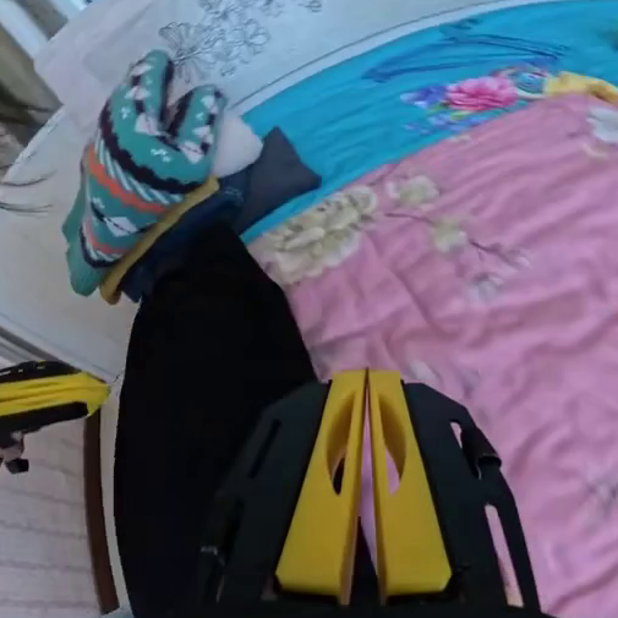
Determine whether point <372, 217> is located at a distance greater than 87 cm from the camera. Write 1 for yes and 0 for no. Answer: 0
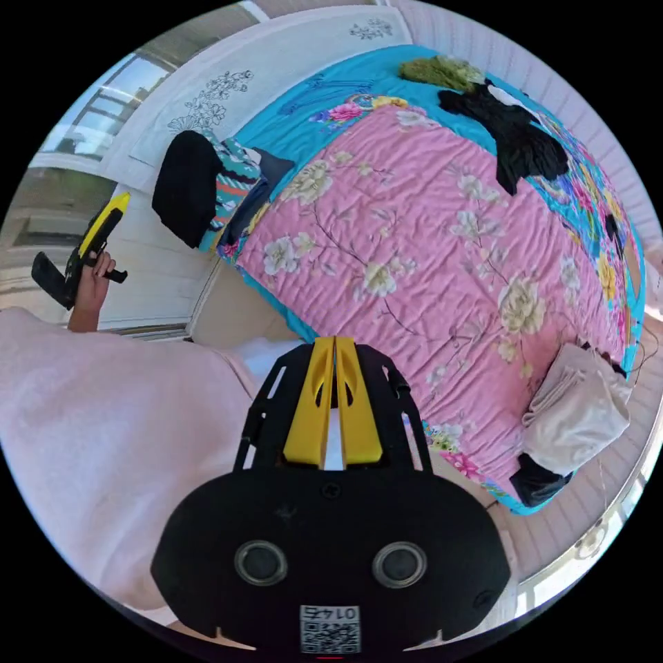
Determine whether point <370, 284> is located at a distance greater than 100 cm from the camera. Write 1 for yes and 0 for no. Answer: 0
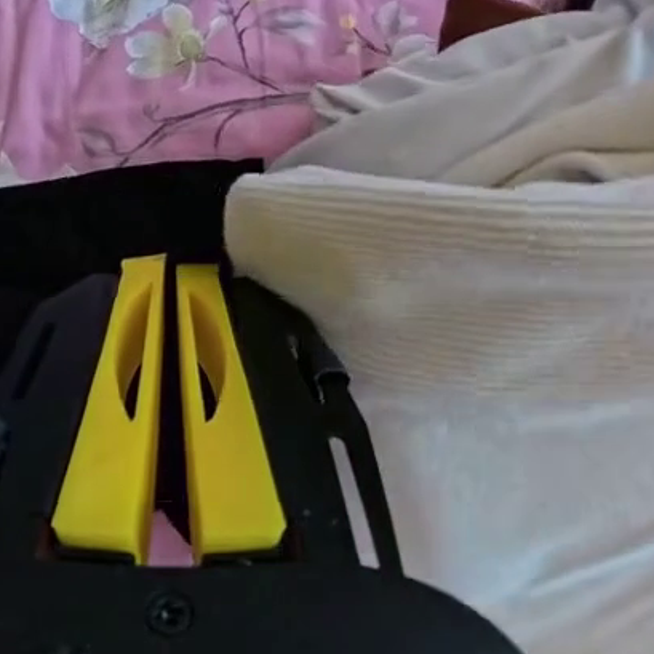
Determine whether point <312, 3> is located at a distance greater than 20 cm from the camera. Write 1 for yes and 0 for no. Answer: 1
